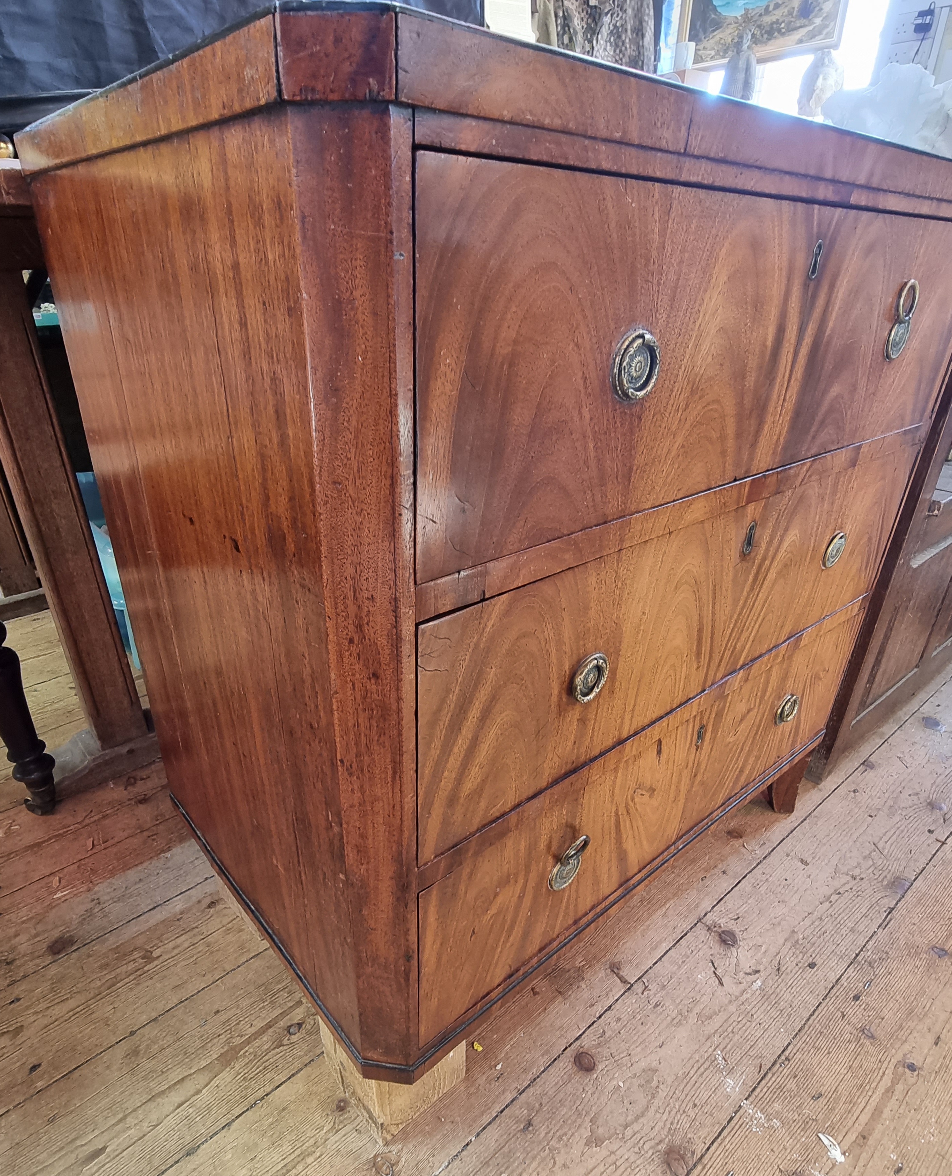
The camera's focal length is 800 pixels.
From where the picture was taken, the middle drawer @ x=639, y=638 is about 78 centimetres away.
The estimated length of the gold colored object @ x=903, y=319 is 9 centimetres.
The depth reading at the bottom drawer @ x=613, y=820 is 89 centimetres.
